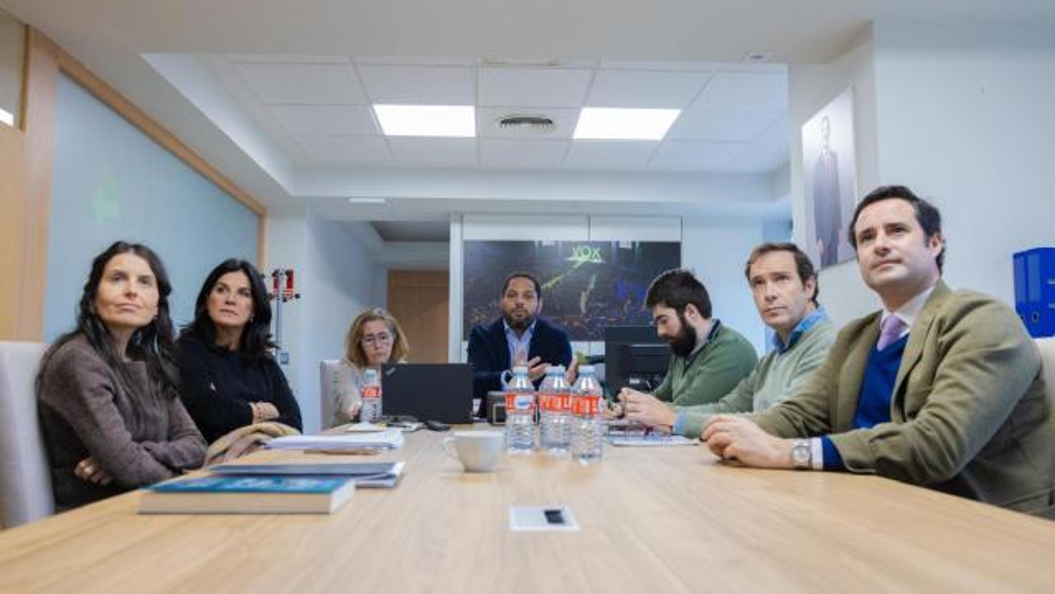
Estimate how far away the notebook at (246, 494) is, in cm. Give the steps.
Edge pixels: (142, 494), (353, 494)
Actual size ≈ 26.0 cm
Size in pixels = 353 - 142 = 211 px
Focal length ≈ 710 px
Distance from the camera = focal length × actual size / size in pixels = 710 × 26.0 / 211 = 87.5 cm
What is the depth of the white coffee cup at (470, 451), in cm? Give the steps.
Edge pixels: (444, 444), (504, 444)
Actual size ≈ 10.6 cm
Size in pixels = 504 - 444 = 60 px
Distance from the camera = focal length × actual size / size in pixels = 710 × 10.6 / 60 = 125.4 cm
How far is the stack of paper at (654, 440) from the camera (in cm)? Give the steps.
Edge pixels: (608, 440), (699, 441)
Actual size ≈ 23.4 cm
Size in pixels = √((699 - 608)² + (441 - 440)²) = 91 px
Distance from the camera = focal length × actual size / size in pixels = 710 × 23.4 / 91 = 182.6 cm
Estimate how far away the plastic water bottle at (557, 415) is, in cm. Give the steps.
Edge pixels: (554, 366), (554, 454)
Actual size ≈ 20.5 cm
Size in pixels = 454 - 366 = 88 px
Distance from the camera = focal length × actual size / size in pixels = 710 × 20.5 / 88 = 165.4 cm
